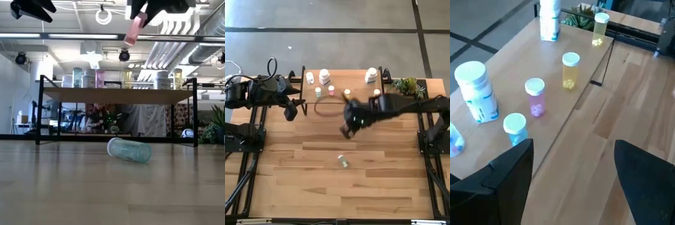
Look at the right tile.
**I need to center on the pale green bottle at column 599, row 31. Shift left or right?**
right

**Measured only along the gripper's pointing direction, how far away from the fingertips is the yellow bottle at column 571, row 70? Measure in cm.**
22.7 centimetres

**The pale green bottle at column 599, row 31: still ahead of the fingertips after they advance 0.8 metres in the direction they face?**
no

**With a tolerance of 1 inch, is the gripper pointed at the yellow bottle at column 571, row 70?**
yes

